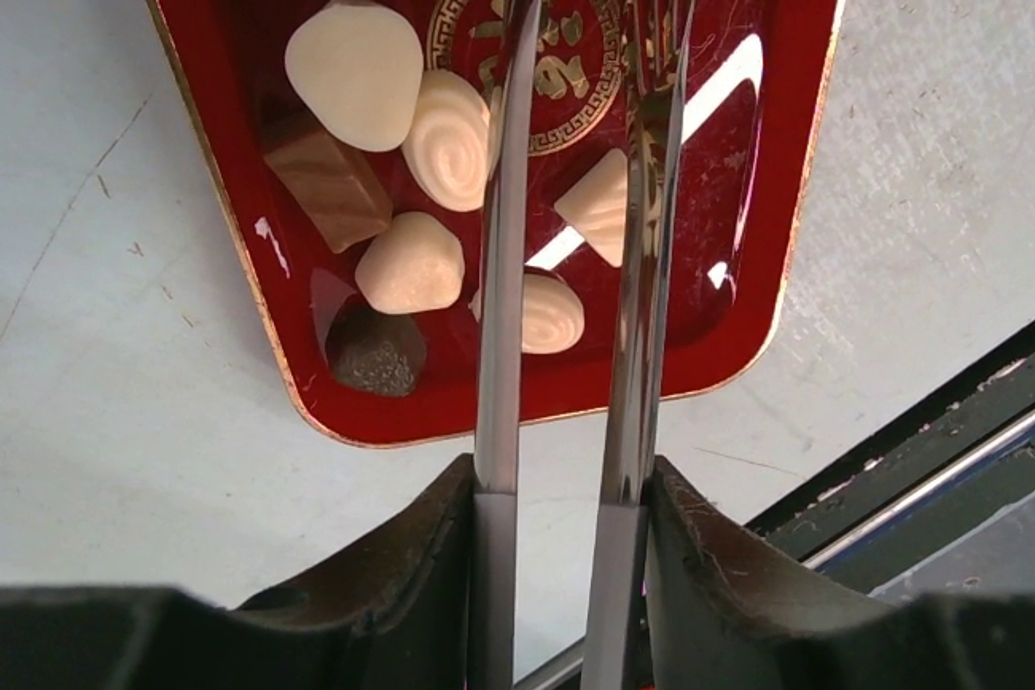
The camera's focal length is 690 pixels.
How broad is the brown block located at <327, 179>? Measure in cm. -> around 2.2 cm
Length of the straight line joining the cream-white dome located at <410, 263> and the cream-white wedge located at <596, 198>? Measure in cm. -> around 5.9 cm
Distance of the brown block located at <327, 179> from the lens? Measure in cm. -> around 18.1 cm
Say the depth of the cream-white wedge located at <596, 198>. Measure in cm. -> around 20.6 cm
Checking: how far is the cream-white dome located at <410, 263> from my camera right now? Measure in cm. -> around 20.3 cm
